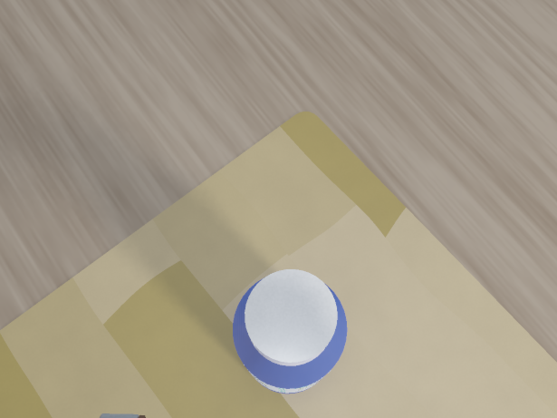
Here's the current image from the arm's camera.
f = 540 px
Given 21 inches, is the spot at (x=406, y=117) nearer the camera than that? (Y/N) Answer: Y.
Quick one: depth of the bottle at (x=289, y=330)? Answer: Approx. 6.9 inches.
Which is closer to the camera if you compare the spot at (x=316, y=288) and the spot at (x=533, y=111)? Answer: The spot at (x=316, y=288).
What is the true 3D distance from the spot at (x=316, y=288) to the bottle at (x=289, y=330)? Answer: Approx. 0.6 inches.
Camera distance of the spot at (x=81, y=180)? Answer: Approx. 11.5 inches.
